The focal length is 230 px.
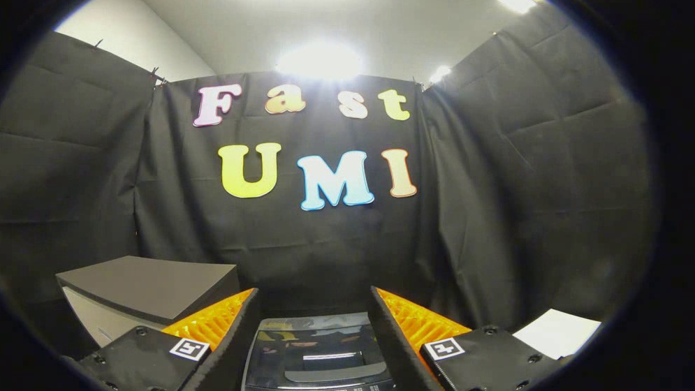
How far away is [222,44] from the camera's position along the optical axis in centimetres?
204.3

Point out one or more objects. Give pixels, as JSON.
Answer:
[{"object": "grey top-loading washing machine", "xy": [318, 367]}]

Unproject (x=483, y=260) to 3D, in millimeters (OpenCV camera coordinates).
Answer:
(606, 316, 842)

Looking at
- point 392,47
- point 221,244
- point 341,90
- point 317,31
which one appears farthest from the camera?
point 392,47

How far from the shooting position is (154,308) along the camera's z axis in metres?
0.195

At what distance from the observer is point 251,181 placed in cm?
100.0

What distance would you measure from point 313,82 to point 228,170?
82.0 centimetres

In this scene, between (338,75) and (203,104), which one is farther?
(338,75)

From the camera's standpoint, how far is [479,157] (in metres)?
0.990

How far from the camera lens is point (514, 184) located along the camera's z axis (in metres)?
0.783

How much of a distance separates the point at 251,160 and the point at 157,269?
774mm

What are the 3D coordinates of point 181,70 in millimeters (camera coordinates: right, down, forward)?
(-1838, -1707, 1722)

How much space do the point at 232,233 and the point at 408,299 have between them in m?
0.981

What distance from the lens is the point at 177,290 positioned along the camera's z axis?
0.904 feet

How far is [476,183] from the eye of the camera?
0.991 m

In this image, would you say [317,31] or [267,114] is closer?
[267,114]

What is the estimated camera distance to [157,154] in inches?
33.48

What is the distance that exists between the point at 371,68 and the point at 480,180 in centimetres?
280.5
